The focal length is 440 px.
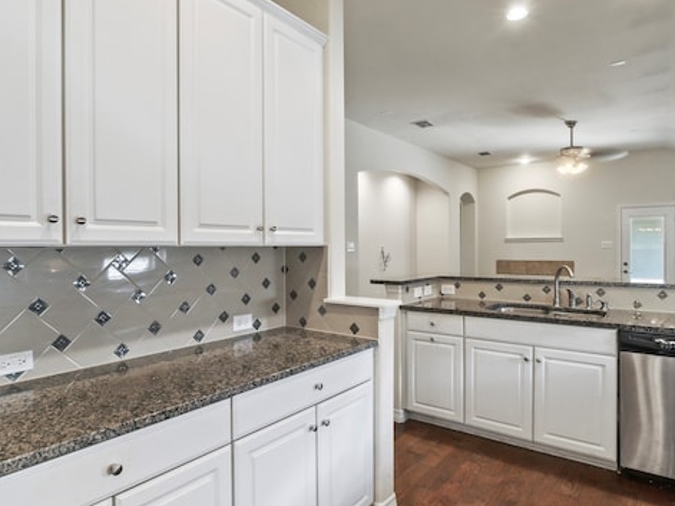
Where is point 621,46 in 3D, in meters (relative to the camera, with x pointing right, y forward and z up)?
(2.03, 3.03, 1.48)

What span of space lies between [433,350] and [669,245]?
18.5 feet

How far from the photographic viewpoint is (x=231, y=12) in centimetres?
186

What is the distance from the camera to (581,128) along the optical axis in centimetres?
530

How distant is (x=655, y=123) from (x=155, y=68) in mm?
5743

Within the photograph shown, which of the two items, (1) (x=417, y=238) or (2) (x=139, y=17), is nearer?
(2) (x=139, y=17)

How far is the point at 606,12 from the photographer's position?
258 centimetres

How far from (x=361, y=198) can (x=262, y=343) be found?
4263 mm

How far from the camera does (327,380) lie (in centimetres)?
195

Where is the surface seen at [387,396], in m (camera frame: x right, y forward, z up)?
(0.26, 2.29, -0.73)

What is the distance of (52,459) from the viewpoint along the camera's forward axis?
3.70 ft

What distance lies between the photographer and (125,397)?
1.45 m

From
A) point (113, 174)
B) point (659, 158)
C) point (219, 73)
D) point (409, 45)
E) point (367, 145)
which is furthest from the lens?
point (659, 158)

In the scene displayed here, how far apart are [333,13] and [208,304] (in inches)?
65.0

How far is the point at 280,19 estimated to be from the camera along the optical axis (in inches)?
81.4

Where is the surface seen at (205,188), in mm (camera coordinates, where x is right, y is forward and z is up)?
(-532, 1788, 263)

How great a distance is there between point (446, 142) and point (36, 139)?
216 inches

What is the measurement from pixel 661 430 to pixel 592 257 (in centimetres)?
545

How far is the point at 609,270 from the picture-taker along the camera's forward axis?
718 centimetres

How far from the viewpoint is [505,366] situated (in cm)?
301

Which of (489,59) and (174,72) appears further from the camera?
(489,59)

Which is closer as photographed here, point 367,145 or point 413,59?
point 413,59

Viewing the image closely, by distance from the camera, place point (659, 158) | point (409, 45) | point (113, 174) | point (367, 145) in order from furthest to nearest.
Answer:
point (659, 158) → point (367, 145) → point (409, 45) → point (113, 174)
